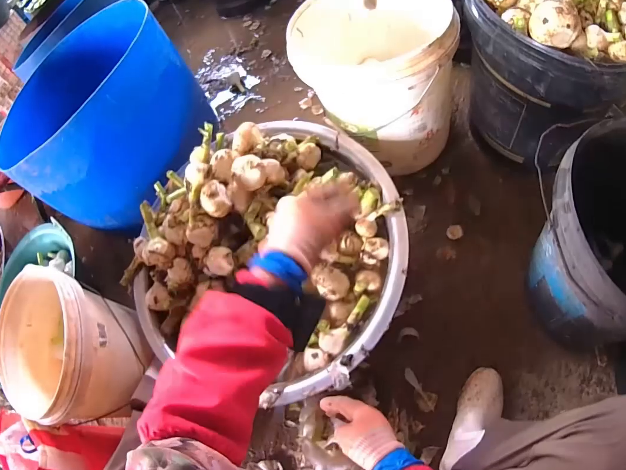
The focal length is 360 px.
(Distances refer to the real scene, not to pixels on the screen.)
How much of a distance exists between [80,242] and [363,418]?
3.574ft

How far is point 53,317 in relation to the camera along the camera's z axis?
0.577 metres

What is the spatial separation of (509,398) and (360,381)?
0.974ft

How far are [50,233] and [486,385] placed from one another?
1.250 m

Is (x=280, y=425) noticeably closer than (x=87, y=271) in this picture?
Yes

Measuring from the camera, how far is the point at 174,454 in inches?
8.82

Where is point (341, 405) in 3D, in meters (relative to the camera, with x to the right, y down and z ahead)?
(0.035, 0.235, 0.456)

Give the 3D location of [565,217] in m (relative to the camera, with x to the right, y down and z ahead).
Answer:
(0.309, -0.015, 0.363)

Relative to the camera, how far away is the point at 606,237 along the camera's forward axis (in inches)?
22.46

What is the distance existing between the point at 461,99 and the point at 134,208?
0.866m

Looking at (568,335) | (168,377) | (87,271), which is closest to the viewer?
(168,377)

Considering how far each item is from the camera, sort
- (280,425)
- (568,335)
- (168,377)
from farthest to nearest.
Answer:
1. (280,425)
2. (568,335)
3. (168,377)

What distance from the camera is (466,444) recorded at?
0.468 meters

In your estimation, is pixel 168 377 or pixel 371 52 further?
pixel 371 52

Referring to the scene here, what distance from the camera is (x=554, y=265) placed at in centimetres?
43.8

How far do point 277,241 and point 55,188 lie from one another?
65.4 cm

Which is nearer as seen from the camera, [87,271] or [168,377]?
[168,377]

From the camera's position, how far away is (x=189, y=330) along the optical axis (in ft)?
1.059

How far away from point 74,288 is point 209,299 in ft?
1.276

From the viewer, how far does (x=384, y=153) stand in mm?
730

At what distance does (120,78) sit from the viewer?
23.92 inches

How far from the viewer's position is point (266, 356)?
12.13 inches

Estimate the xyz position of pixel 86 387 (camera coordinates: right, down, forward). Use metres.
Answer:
(-0.385, 0.266, 0.485)
